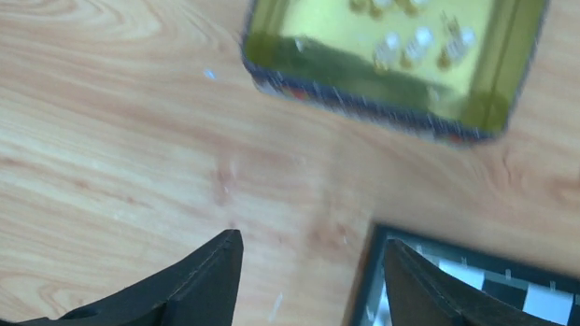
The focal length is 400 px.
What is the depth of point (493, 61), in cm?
29.2
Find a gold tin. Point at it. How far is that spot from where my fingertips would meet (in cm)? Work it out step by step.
Where the fingertips would meet: at (311, 244), depth: about 14.9 cm
Gold tin: at (442, 96), depth: about 29.1 cm
Ahead = object depth - fingertip depth = 29.1 - 14.9 = 14.2 cm
Right of the fingertips: about 9.4 cm
Down from the fingertips: about -8.9 cm
Distance = sqrt(ahead^2 + right^2 + down^2) = sqrt(14.2^2 + 9.4^2 + (-8.9)^2) = 19.2 cm
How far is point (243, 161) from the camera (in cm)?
29.1
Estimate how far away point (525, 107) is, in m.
0.29
